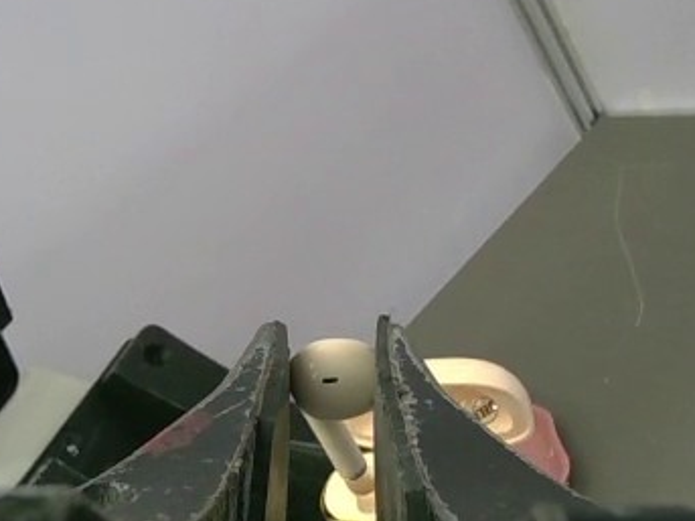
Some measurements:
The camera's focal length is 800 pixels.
Input: Tell me the distance between the camera and the surface at (440, 485). Answer in cm. Return JSON.
Output: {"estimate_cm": 7.9}
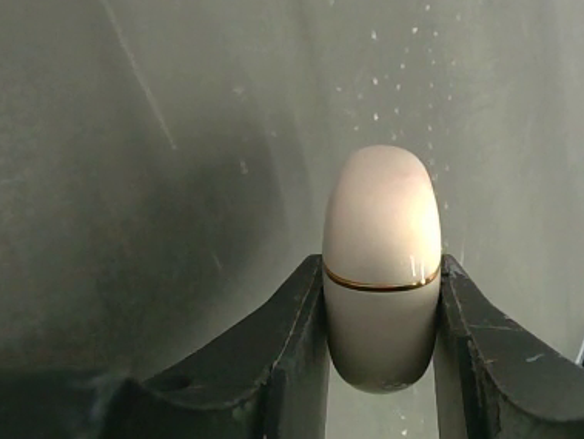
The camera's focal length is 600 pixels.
Input: Tell me the distance between the camera and the surface at (108, 140). Answer in cm. Return JSON.
Output: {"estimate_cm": 12.1}
